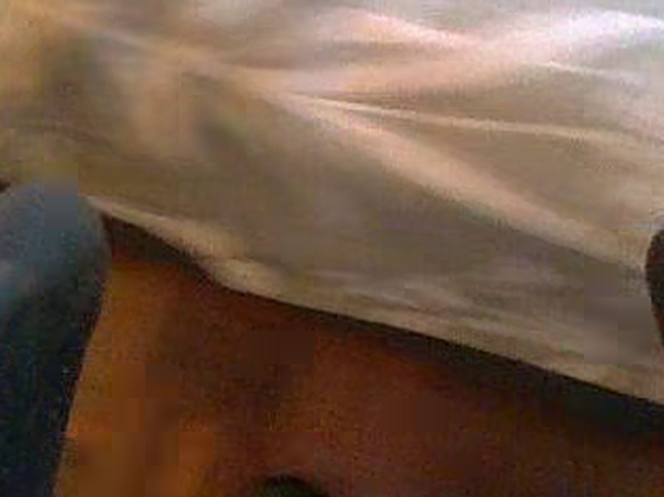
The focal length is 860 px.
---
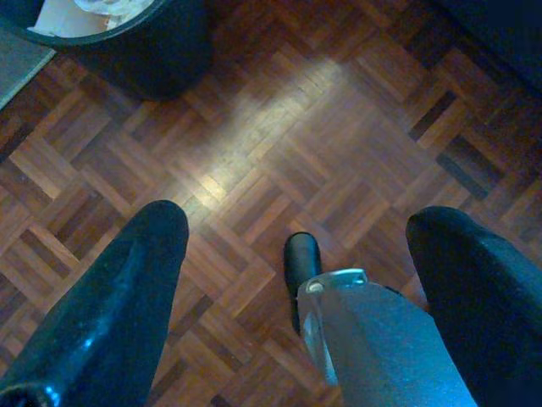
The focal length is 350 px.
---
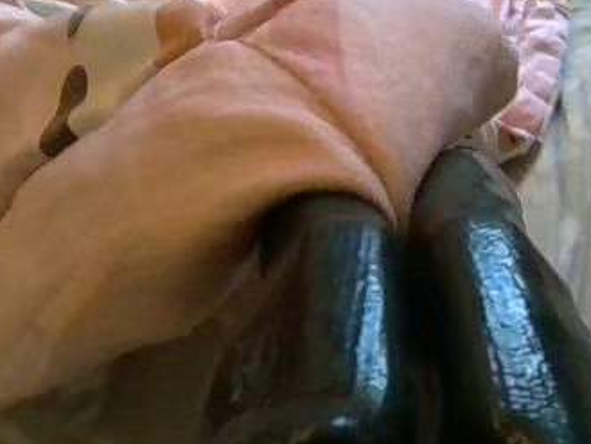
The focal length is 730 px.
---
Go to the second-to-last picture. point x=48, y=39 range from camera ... 38.5 centimetres.
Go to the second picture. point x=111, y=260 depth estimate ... 6.6 centimetres.
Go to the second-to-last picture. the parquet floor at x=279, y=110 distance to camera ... 66.1 centimetres.
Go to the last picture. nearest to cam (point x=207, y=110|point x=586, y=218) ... Point x=207, y=110.
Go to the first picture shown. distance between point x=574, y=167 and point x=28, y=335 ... 26.2 centimetres.
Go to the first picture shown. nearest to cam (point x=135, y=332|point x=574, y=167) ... Point x=574, y=167.
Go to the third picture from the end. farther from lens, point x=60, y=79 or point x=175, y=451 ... Point x=175, y=451.
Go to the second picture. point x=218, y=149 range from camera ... 66.2 centimetres.
